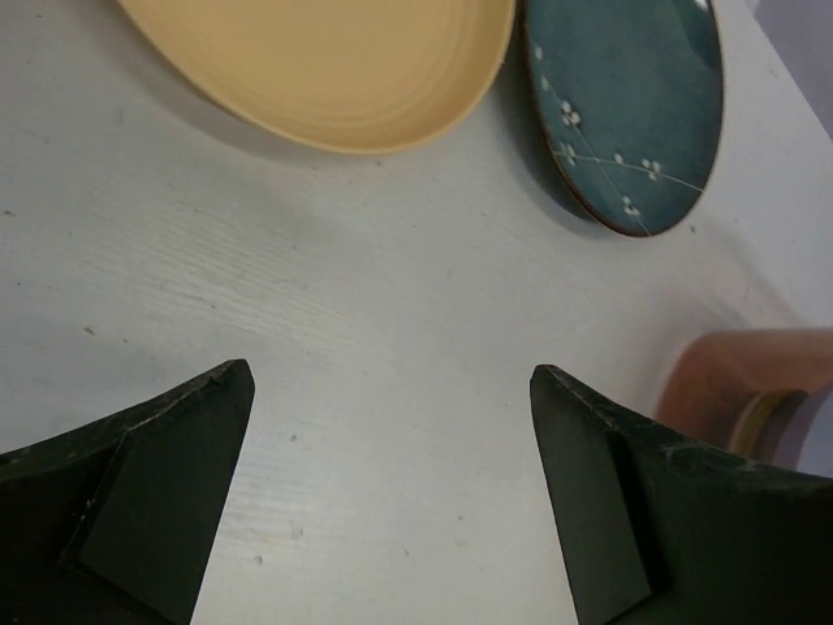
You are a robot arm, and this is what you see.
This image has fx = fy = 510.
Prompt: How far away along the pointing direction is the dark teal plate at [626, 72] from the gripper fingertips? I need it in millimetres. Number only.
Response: 268

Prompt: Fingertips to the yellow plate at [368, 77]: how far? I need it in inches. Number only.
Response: 6.3

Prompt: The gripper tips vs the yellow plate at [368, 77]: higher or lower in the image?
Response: lower

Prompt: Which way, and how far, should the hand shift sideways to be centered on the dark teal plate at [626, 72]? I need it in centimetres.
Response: right: 15.4

